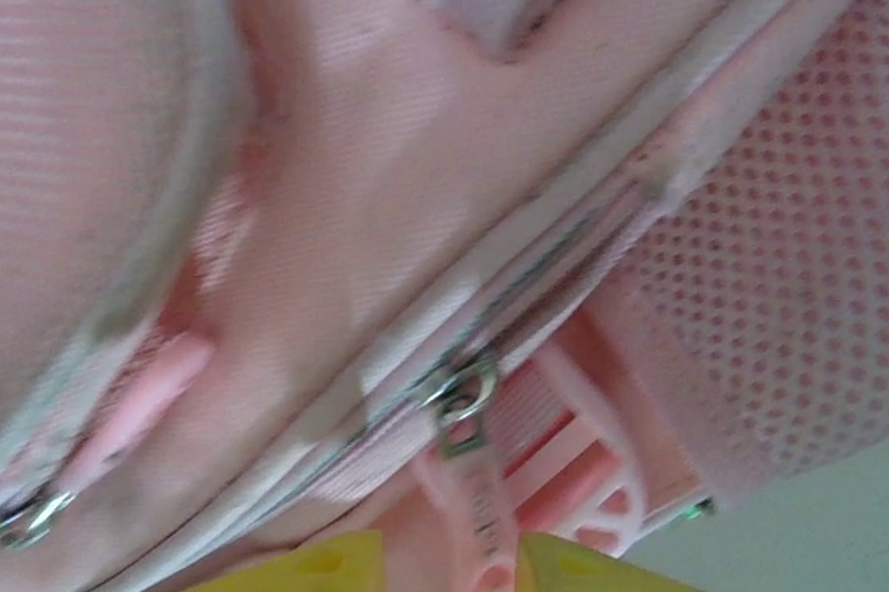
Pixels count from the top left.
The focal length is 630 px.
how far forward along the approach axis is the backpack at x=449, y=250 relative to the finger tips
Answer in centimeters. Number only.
1.5
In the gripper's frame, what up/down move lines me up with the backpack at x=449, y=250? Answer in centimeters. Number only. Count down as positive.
-4.4
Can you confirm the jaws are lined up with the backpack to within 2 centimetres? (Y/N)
N
